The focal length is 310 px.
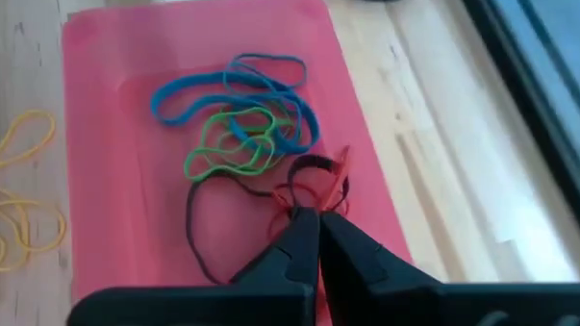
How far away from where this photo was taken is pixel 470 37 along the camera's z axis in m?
0.338

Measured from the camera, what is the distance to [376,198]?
263mm

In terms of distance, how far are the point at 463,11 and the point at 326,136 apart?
234 mm

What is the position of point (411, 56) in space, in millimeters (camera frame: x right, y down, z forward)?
(125, -110, 320)

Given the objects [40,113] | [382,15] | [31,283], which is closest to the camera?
[31,283]

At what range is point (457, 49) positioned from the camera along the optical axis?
1.082ft

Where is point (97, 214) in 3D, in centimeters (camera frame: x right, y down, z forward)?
(-14.3, 3.9, 23.2)

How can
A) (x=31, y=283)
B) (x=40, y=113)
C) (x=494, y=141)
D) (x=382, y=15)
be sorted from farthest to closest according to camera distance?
(x=382, y=15)
(x=494, y=141)
(x=40, y=113)
(x=31, y=283)

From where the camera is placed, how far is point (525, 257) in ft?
0.872

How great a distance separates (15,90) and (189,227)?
183 millimetres

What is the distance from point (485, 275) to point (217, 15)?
11.96 inches

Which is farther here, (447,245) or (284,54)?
(284,54)

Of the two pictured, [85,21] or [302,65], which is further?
[302,65]

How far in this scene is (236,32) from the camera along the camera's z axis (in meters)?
0.266

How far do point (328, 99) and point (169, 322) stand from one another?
266mm

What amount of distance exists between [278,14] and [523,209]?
27.8 centimetres

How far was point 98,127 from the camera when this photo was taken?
251 millimetres

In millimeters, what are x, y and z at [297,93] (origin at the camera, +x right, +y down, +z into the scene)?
(7, -63, 284)

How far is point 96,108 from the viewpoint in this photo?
0.252 m

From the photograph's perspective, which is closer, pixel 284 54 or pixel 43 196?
pixel 43 196

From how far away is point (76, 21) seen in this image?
0.211 metres

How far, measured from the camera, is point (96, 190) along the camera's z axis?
0.237 metres

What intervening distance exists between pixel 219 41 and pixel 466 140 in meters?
0.245
